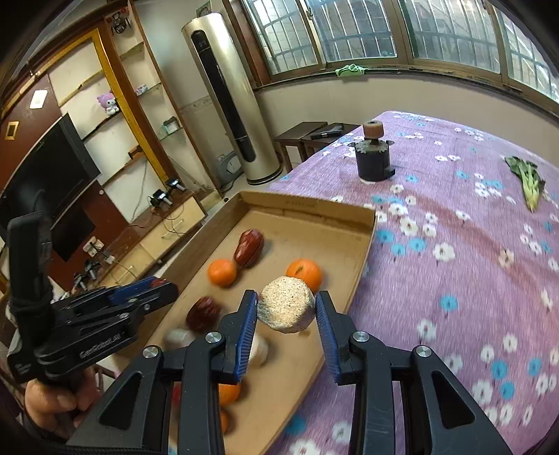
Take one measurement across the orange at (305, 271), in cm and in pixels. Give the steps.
Real span ~ 3.4 cm
Opposite edges: (291, 262), (321, 282)
Apparent span = sqrt((321 - 291)**2 + (282 - 262)**2) = 36 px
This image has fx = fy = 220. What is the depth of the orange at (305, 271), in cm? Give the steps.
Depth = focal length * real span / apparent span = 220 * 3.4 / 36 = 20.8 cm
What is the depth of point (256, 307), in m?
0.119
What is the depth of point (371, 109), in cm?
112.2
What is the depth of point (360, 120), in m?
1.244
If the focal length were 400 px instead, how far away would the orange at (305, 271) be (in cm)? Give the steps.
Depth = focal length * real span / apparent span = 400 * 3.4 / 36 = 37.8 cm
